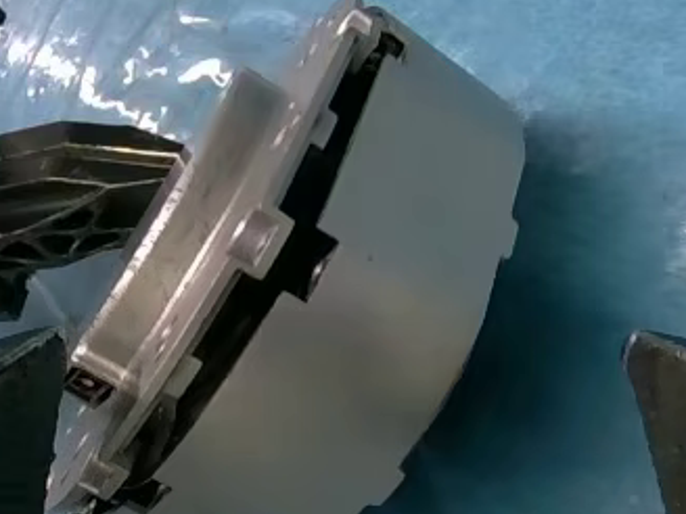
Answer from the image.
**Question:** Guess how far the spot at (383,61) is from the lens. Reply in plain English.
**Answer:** Roughly 10.8 centimeters from the viewpoint.

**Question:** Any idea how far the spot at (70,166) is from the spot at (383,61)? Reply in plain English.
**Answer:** It comes to 8.8 centimeters.

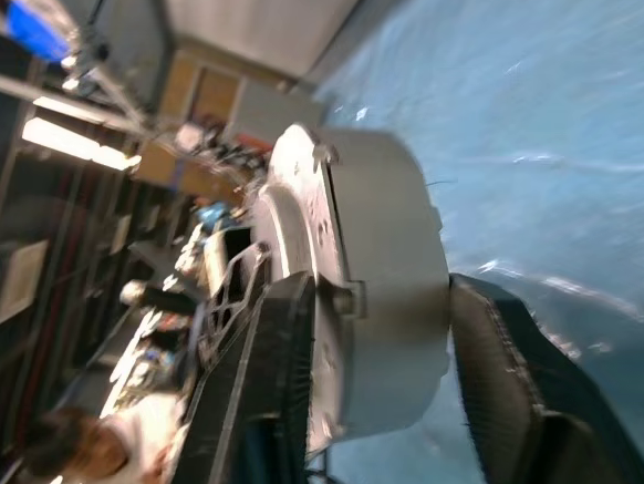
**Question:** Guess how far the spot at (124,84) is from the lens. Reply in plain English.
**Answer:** Roughly 80.6 centimeters from the viewpoint.

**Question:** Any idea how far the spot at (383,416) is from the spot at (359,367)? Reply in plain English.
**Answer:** It comes to 1.6 centimeters.

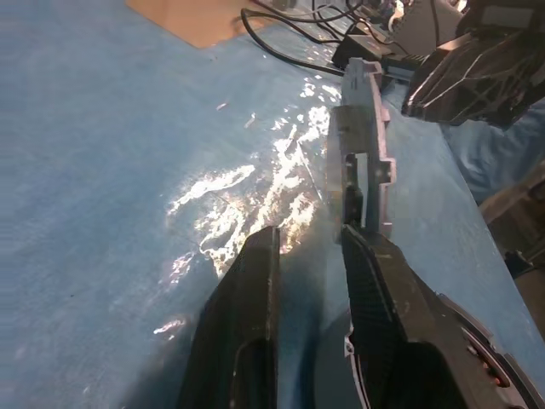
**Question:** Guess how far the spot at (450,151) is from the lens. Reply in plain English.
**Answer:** Roughly 50.2 centimeters from the viewpoint.

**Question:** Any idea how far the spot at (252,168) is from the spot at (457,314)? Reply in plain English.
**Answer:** It comes to 14.0 centimeters.

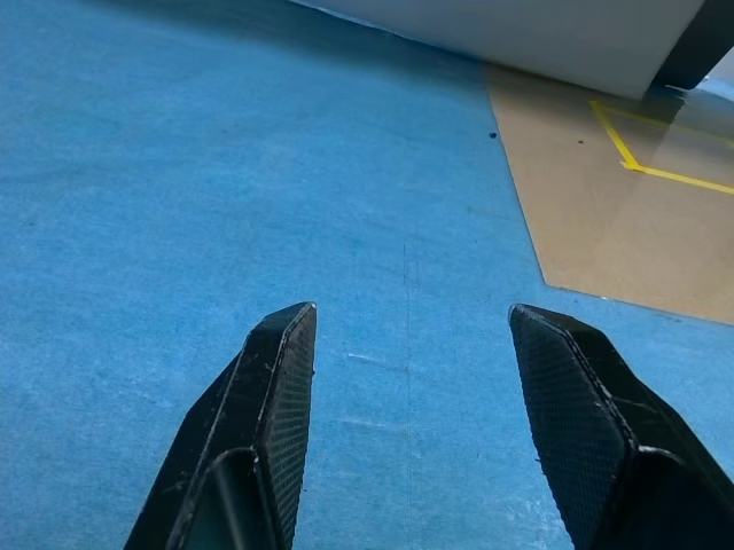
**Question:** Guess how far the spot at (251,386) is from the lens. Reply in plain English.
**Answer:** Roughly 7.0 centimeters from the viewpoint.

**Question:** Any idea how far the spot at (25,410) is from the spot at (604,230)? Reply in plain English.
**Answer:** It comes to 31.6 centimeters.

